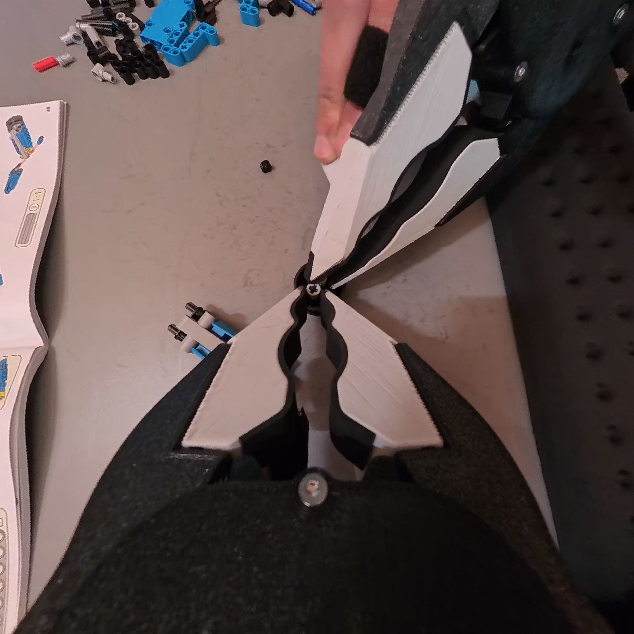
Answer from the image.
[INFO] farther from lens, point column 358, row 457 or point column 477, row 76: point column 477, row 76
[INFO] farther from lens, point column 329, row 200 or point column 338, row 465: point column 338, row 465
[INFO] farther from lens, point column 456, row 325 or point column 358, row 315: point column 456, row 325
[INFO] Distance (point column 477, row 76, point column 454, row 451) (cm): 14
